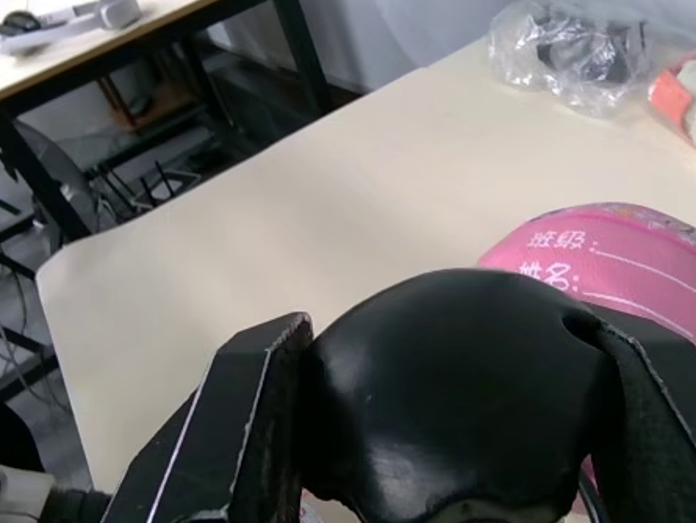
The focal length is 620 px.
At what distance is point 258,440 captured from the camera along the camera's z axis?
6.7 cm

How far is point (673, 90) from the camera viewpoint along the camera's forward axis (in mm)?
593

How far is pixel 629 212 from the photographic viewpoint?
0.310m

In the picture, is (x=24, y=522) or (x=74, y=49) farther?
(x=74, y=49)

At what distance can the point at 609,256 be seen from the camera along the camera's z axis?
291 mm

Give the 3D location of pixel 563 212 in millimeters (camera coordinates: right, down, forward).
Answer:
(119, -27, 332)

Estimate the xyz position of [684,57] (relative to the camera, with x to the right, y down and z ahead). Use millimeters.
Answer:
(346, -210, 614)

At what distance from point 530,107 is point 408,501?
0.733m

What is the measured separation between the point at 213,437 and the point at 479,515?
1.21 inches

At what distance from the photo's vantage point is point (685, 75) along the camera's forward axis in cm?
59.1

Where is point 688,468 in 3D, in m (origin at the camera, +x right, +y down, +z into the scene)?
(0.035, 0.021, 0.059)

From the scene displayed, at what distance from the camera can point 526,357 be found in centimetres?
7.6

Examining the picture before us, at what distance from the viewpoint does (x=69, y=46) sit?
1366mm

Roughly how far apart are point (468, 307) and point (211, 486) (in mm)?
42

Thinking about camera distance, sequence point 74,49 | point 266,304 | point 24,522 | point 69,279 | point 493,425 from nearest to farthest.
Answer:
1. point 493,425
2. point 24,522
3. point 266,304
4. point 69,279
5. point 74,49

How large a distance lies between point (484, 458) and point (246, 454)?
2.6 cm

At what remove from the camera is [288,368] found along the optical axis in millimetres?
84

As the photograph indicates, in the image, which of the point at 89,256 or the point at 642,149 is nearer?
the point at 642,149

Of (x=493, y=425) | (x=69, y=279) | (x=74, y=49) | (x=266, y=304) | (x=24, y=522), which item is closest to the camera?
(x=493, y=425)

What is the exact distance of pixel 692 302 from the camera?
0.273 meters

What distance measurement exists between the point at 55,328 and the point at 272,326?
0.674m

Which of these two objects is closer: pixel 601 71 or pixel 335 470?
pixel 335 470
